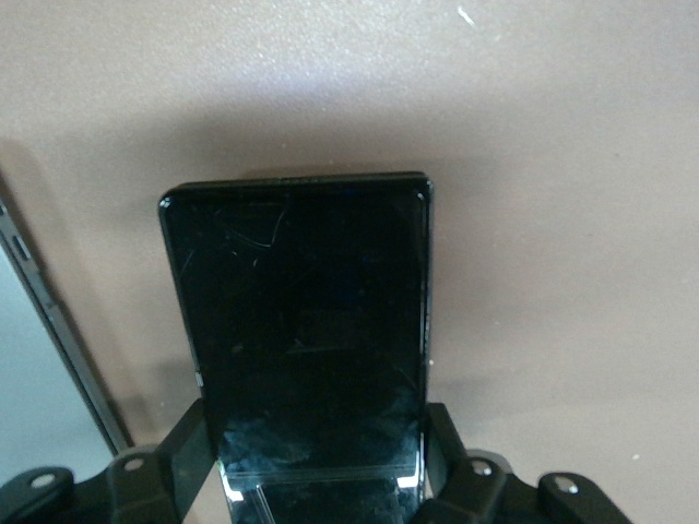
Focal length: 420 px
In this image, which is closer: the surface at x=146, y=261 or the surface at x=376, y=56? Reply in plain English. The surface at x=376, y=56 is closer.
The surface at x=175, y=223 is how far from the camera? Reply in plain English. 110 millimeters or so.
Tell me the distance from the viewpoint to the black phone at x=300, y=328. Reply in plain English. Somewhere near 122 millimeters.
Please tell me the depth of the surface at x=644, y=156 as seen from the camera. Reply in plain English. Depth: 127 millimeters.
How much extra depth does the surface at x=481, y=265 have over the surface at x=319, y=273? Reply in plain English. Around 24 millimeters deeper.
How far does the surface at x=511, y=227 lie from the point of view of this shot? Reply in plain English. Somewhere near 135 millimeters.
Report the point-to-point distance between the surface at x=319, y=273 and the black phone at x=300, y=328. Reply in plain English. About 18 millimeters, straight-line.
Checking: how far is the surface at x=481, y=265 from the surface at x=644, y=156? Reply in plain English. Straight line: 58 millimeters.
